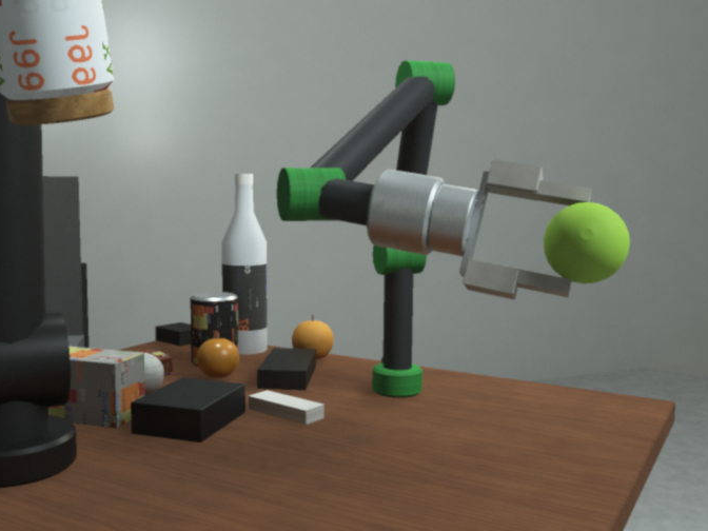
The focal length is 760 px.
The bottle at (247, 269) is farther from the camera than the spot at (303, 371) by 204 millimeters.
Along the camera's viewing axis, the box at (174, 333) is 1333 millimeters out.
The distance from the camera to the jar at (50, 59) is 434 millimeters.
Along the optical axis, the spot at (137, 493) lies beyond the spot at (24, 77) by 259 millimeters.
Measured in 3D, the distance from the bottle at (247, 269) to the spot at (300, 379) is 274 millimeters.
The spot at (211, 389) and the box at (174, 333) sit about 446 millimeters from each other.
